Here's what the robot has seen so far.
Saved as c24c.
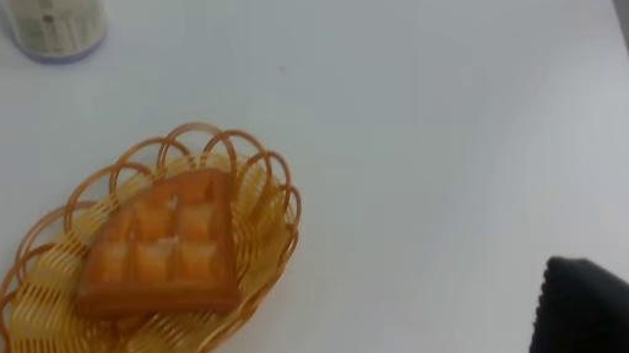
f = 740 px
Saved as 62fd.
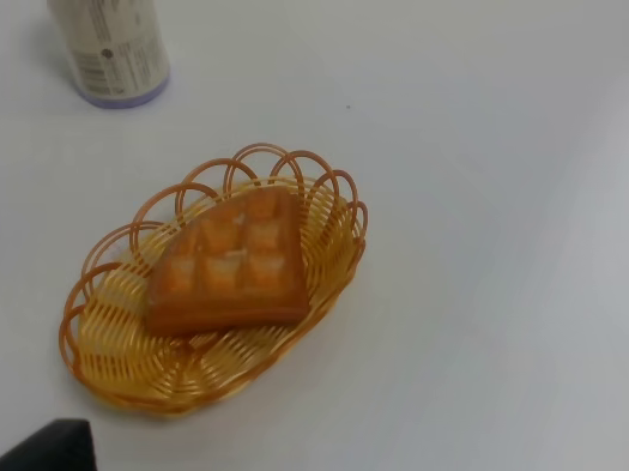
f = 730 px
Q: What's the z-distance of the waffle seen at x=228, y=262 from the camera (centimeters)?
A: 37.3 cm from the camera.
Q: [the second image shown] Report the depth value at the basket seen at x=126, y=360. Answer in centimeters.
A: Estimated at 37.8 cm.
